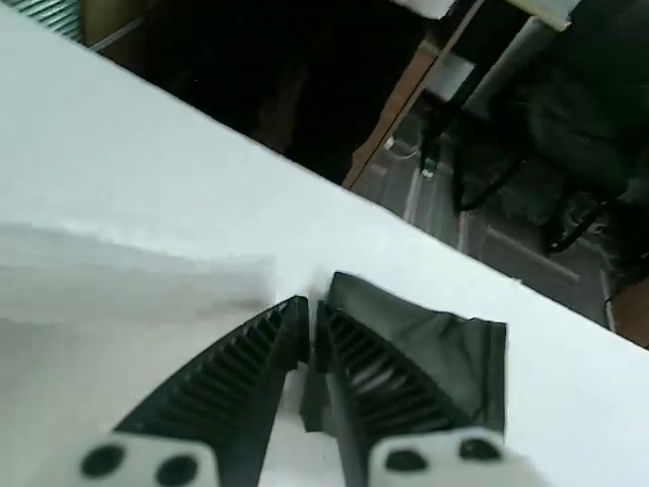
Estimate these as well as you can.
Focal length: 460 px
Prompt: I'd like to know the distance between the spot at <609, 167> and the spot at <141, 54>.
Options: 544 cm | 300 cm | 166 cm | 987 cm
Response: 166 cm

Prompt: The spot at <95, 266> or the spot at <224, 465>, which one's closer?
Options: the spot at <95, 266> | the spot at <224, 465>
Response: the spot at <224, 465>

Prompt: What's the depth of the spot at <247, 232> in this frame?
Options: 45 cm | 77 cm
Response: 45 cm

Prompt: Quick one: depth of the spot at <318, 258>?
Options: 46 cm | 87 cm
Response: 46 cm

